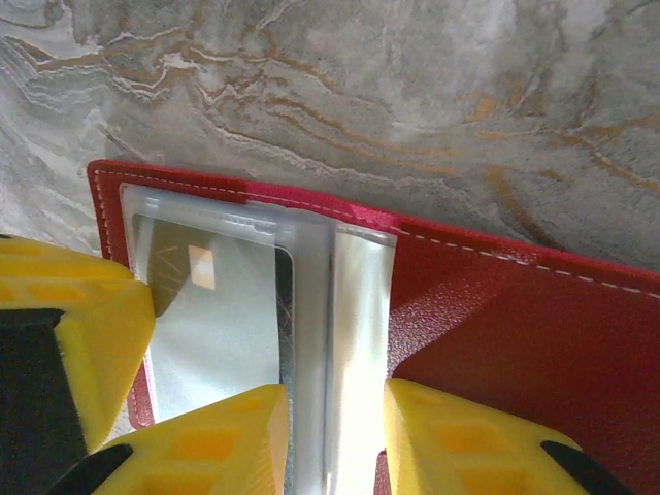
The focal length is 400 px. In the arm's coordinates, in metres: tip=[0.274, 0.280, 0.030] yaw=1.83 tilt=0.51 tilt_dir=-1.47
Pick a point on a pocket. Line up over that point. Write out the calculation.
Pocket: at (356, 309)
Spot straight below the gripper: (351, 380)
Error right in the picture ~ 0.001 m
Error up in the picture ~ 0.019 m
Picture right, in the arm's axes = (cos(yaw), sin(yaw)) = (cos(1.83), sin(1.83)) = (-0.256, 0.967)
Picture up, in the arm's axes = (-sin(yaw), cos(yaw)) = (-0.967, -0.256)
Move = error right * picture right + error up * picture up = 0.001 * (-0.256, 0.967) + 0.019 * (-0.967, -0.256) = (-0.019, -0.004) m
Target = tip + move = (0.274, 0.280) + (-0.019, -0.004) = (0.255, 0.276) m
Distance to move = sqrt((-0.019)**2 + (-0.004)**2) = 0.019 m
Lined up to begin with (within 0.02 m)? 0.019 < 0.02, so yes
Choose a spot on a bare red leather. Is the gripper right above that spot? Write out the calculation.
Bare red leather: at (516, 320)
Spot straight below the gripper: (351, 380)
Error right in the picture ~ 0.034 m
Error up in the picture ~ 0.027 m
Picture right, in the arm's axes = (cos(yaw), sin(yaw)) = (cos(1.83), sin(1.83)) = (-0.256, 0.967)
Picture up, in the arm's axes = (-sin(yaw), cos(yaw)) = (-0.967, -0.256)
Move = error right * picture right + error up * picture up = 0.034 * (-0.256, 0.967) + 0.027 * (-0.967, -0.256) = (-0.035, 0.026) m
Target = tip + move = (0.274, 0.280) + (-0.035, 0.026) = (0.239, 0.306) m
Distance to move = sqrt((-0.035)**2 + 0.026**2) = 0.044 m
Lined up (within 0.02 m)? 0.044 >= 0.02, so no
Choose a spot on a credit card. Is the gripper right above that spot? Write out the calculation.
Credit card: at (222, 330)
Spot straight below the gripper: (351, 380)
Error right in the picture ~ -0.034 m
Error up in the picture ~ 0.008 m
Picture right, in the arm's axes = (cos(yaw), sin(yaw)) = (cos(1.83), sin(1.83)) = (-0.256, 0.967)
Picture up, in the arm's axes = (-sin(yaw), cos(yaw)) = (-0.967, -0.256)
Move = error right * picture right + error up * picture up = -0.034 * (-0.256, 0.967) + 0.008 * (-0.967, -0.256) = (0.001, -0.035) m
Target = tip + move = (0.274, 0.280) + (0.001, -0.035) = (0.275, 0.245) m
Distance to move = sqrt(0.001**2 + (-0.035)**2) = 0.035 m
Lined up (within 0.02 m)? 0.035 >= 0.02, so no
